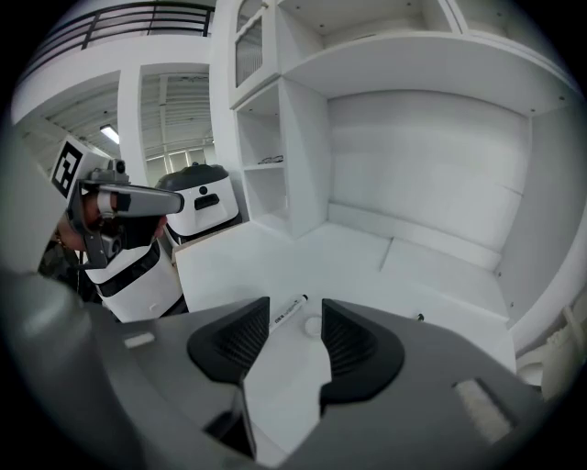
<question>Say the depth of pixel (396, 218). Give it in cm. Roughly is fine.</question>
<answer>42 cm.</answer>
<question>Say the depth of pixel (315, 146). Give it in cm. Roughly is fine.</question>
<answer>42 cm.</answer>
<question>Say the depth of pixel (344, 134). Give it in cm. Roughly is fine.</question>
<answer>44 cm.</answer>
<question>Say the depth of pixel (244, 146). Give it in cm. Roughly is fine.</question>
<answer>50 cm.</answer>
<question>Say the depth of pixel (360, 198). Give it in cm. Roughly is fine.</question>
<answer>50 cm.</answer>
